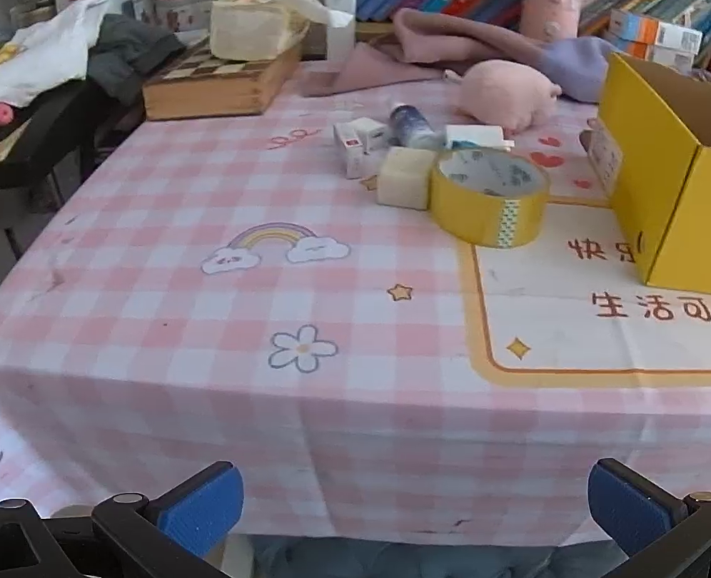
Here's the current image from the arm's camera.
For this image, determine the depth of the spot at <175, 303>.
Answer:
34 cm
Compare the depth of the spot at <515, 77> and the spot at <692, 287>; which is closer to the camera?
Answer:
the spot at <692, 287>
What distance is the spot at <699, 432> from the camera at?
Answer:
27 cm
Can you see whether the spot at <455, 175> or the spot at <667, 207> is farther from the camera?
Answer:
the spot at <455, 175>
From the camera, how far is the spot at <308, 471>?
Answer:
33 cm
